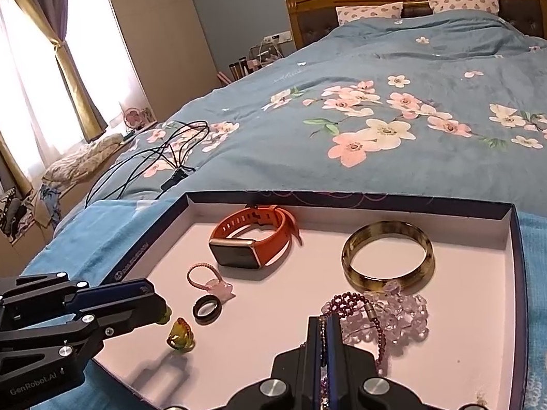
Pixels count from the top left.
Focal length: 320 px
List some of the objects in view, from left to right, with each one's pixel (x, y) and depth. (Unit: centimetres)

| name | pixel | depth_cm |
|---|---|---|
| pink hair tie | [223, 290] | 22.1 |
| orange smart watch | [227, 251] | 23.3 |
| pink patterned pillow | [345, 14] | 163.5 |
| brown patterned bangle | [366, 234] | 23.1 |

